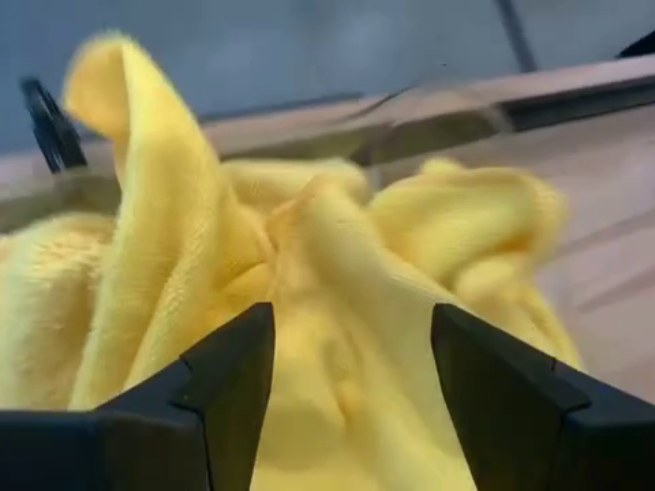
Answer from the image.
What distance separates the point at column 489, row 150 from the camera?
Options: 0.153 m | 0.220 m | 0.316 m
0.316 m
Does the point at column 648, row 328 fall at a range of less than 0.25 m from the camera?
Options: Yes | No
No
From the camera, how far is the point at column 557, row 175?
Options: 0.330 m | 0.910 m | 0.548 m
0.330 m
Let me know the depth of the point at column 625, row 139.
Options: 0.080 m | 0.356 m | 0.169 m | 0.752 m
0.356 m
